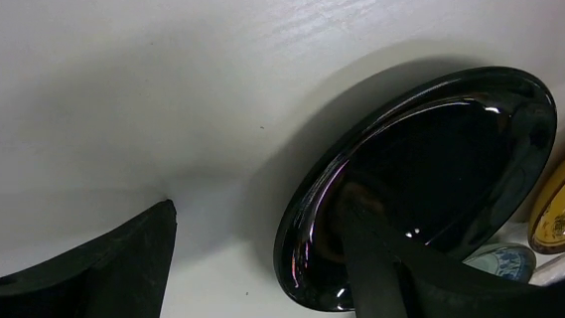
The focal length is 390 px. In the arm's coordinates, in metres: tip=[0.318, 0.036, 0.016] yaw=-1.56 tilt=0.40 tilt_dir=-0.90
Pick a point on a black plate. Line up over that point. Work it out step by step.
Black plate: pixel (447, 158)
Going straight down, the gripper lands at: (249, 189)
Offset right in the picture ≈ 0.091 m
Offset up in the picture ≈ 0.000 m
Picture right, in the arm's axes = (cos(yaw), sin(yaw)) = (cos(-1.56), sin(-1.56)) = (0.011, -1.000)
Picture up, in the arm's axes = (-sin(yaw), cos(yaw)) = (1.000, 0.011)
Move = offset right × picture right + offset up × picture up = 0.091 × (0.011, -1.000) + 0.000 × (1.000, 0.011) = (0.001, -0.091) m
Target = tip + move = (0.318, 0.036) + (0.001, -0.091) = (0.319, -0.055) m
Length of the move = √(0.001² + (-0.091)²) = 0.091 m
Already lined up (within 0.02 m)? 0.091 ≥ 0.02, so no
